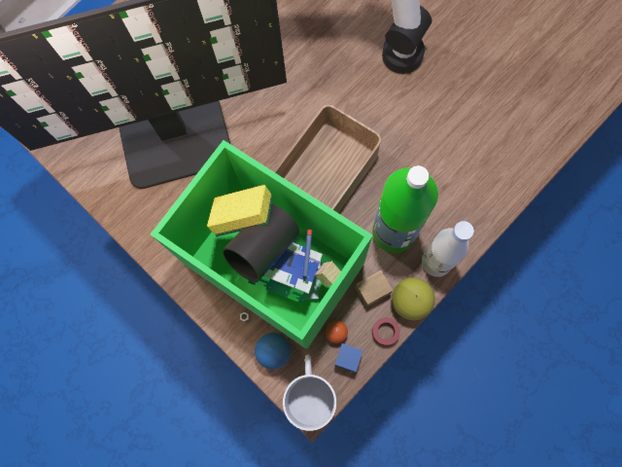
Query: What's the z-distance of the sponge at column 240, row 210 from the camera?
Result: 94.6 centimeters
Query: How far is it from the box at column 291, row 273 over to the block at column 349, row 357?
Result: 18.9 centimeters
Query: How far off is the block at column 349, row 357 from whoever took this picture?
Result: 104.4 centimeters
Query: What's the distance to pixel column 464, row 167 from the camera position?
Result: 117.8 centimeters
Query: how far away is the sponge at column 240, row 210 from pixel column 173, row 161
Result: 31.5 centimeters
Query: Say the depth of the box at column 291, row 273.
Result: 101.8 centimeters
Query: depth from camera for pixel column 402, row 114
Result: 121.4 centimeters
Query: How much depth separates pixel column 173, row 161 from pixel column 405, row 412?
Result: 44.0 centimeters
